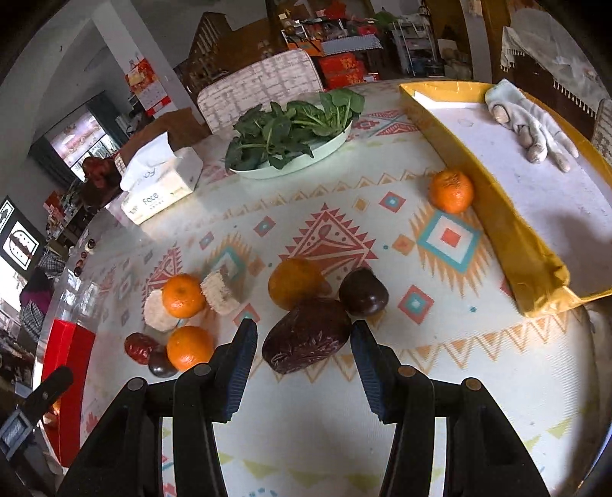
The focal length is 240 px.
What's the camera depth reading for the dark plum at pixel (363, 291)? Answer: about 4.7 in
Which one's further back, the big wrinkled date at pixel (306, 340) or the small date at pixel (140, 347)? Answer: the small date
At what distance from the camera does pixel (300, 223) appear? Answer: about 7.7 in
Depth reading at pixel (122, 314)? Answer: about 8.8 in
Q: distance between the dark plum at pixel (363, 291) and the small date at pixel (140, 347)? Answer: about 7.0 in
How far off is pixel (355, 188) from whoever took this picture? Answer: about 7.8 in
